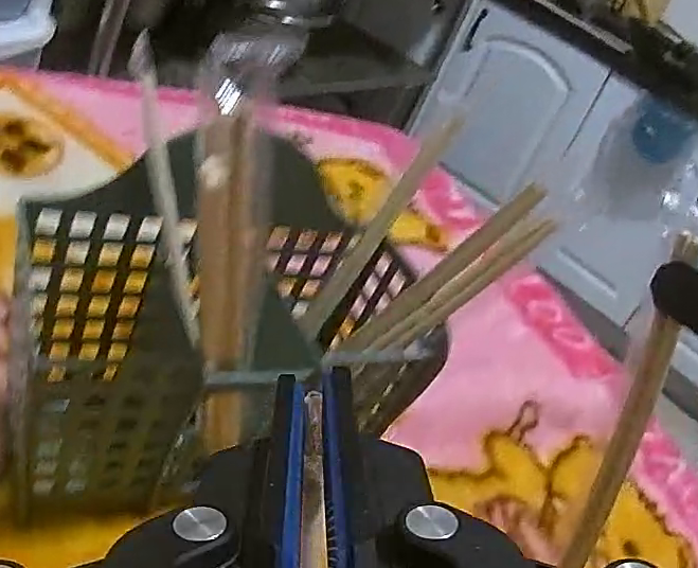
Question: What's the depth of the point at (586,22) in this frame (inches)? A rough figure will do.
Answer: 70

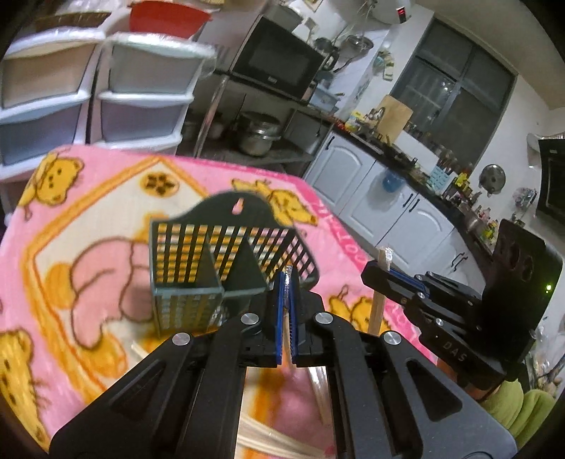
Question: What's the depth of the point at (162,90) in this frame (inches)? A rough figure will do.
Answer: 19

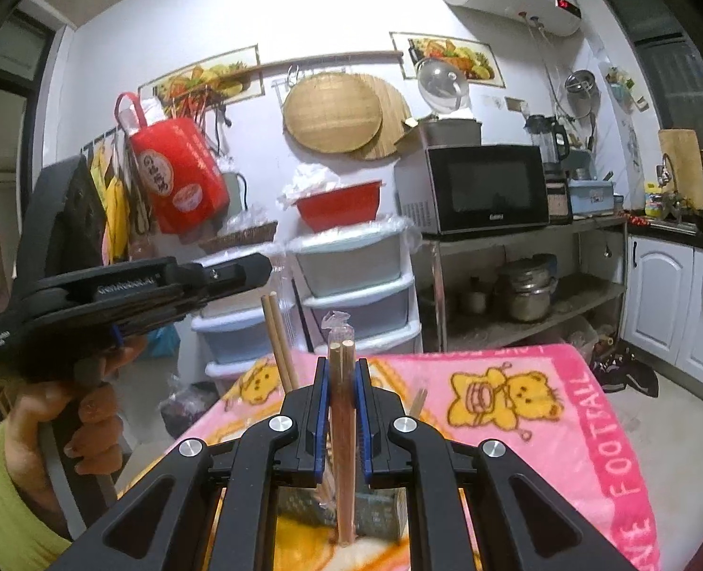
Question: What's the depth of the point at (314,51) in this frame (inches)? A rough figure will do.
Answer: 37

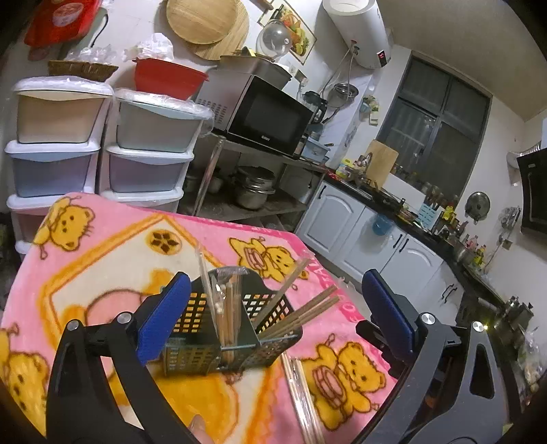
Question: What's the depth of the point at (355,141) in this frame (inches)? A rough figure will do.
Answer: 80

